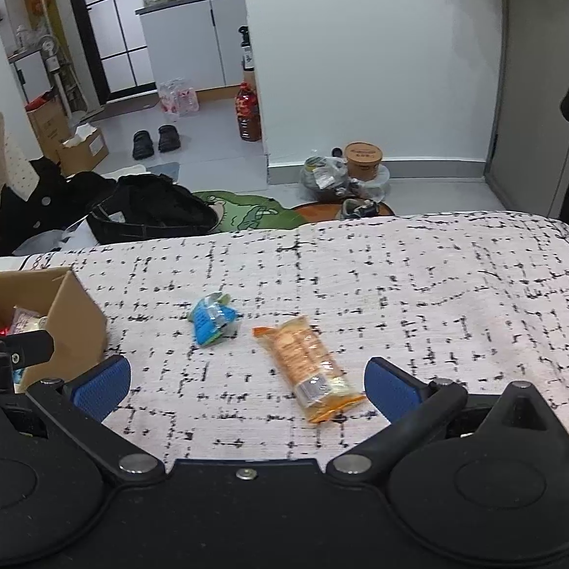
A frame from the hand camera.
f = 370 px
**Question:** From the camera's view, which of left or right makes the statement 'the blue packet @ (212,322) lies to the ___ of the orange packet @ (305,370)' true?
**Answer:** left

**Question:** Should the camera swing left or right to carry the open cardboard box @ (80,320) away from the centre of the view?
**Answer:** right

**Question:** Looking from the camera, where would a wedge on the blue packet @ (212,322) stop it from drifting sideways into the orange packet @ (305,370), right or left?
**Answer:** right

